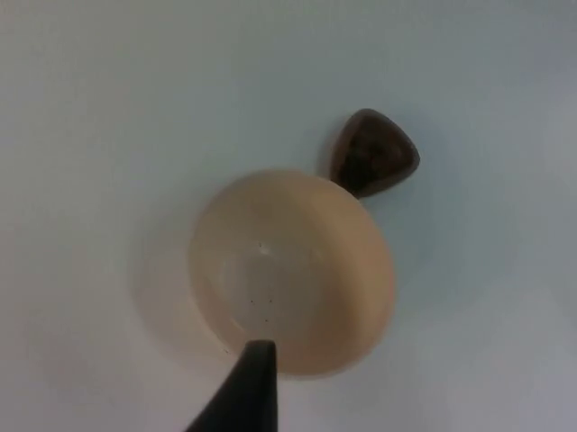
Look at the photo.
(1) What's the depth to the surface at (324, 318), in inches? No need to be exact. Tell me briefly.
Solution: Relative to the camera, the surface at (324, 318) sits at a depth of 17 in.
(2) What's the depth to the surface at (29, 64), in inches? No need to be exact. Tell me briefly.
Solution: Relative to the camera, the surface at (29, 64) sits at a depth of 17 in.
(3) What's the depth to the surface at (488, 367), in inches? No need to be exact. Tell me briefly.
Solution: Relative to the camera, the surface at (488, 367) sits at a depth of 18 in.
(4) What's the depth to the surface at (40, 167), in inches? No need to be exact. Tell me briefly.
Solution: Relative to the camera, the surface at (40, 167) sits at a depth of 16 in.
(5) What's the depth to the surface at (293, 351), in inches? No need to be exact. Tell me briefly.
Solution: Relative to the camera, the surface at (293, 351) sits at a depth of 16 in.
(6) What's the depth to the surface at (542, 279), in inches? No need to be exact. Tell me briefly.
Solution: Relative to the camera, the surface at (542, 279) sits at a depth of 21 in.
